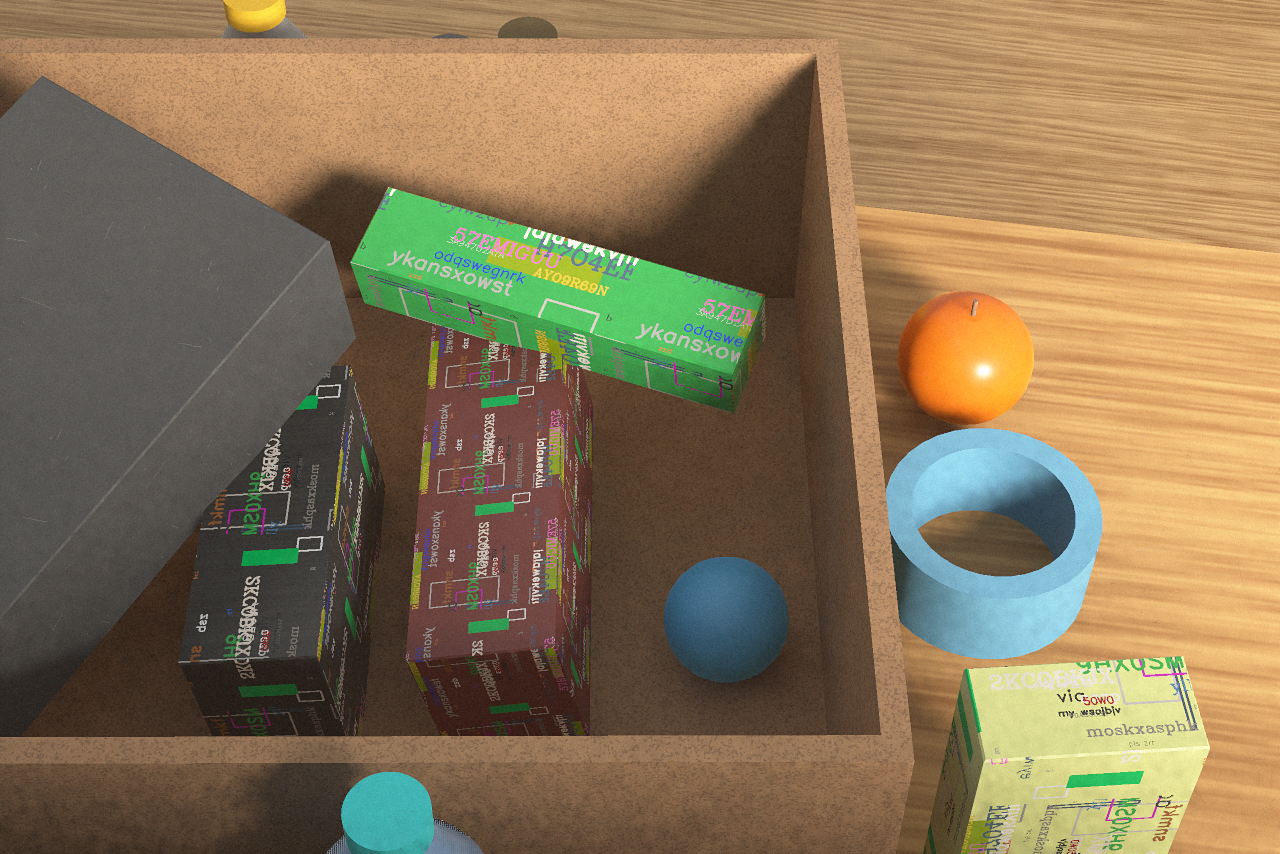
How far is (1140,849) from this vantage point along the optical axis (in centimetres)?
79.0

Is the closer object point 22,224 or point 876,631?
point 876,631

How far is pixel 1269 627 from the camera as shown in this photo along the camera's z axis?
3.205 feet

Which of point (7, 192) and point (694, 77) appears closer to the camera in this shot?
point (7, 192)

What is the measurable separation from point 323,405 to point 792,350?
0.27 metres

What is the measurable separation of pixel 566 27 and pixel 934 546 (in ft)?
5.85

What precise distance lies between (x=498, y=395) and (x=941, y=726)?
253 mm

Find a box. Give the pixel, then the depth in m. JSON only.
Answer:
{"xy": [290, 578], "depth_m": 0.874}

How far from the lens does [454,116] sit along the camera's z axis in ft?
3.32

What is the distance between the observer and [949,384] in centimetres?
101.7

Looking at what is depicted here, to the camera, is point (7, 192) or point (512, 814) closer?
point (512, 814)

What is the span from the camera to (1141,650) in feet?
3.18

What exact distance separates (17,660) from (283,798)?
148 millimetres

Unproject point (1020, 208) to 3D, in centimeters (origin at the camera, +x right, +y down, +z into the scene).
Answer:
(45.3, -26.0, 246.3)

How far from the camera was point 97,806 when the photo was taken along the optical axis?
752 millimetres

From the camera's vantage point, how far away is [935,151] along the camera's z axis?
8.292 feet

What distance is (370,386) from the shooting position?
106.8cm

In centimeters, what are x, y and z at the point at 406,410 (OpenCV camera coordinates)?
(-11.9, -0.8, 105.8)
